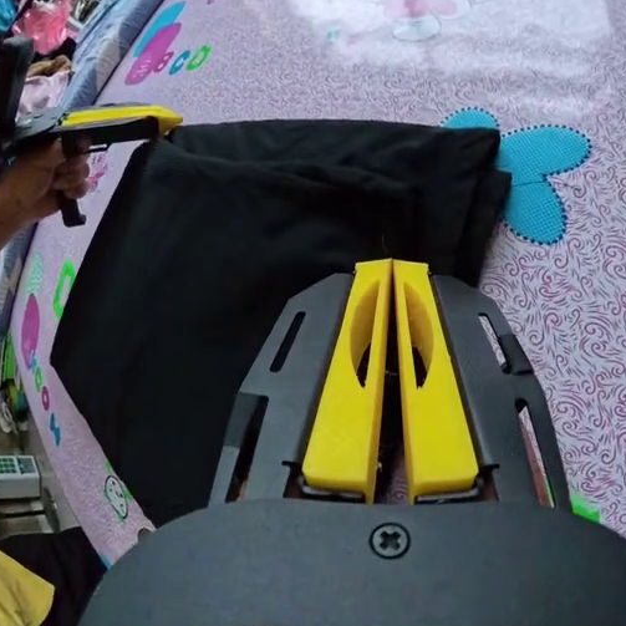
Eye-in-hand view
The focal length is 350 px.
the spot at 620,471 depth: 0.112 metres
nearer the camera, the spot at 240,359 or the spot at 493,288: the spot at 493,288
larger camera distance the spot at 184,23 or the spot at 187,443: the spot at 184,23
the spot at 504,240 camera range: 0.154 metres
estimated 3D distance, the spot at 187,443 to the spot at 240,359: 0.077 metres
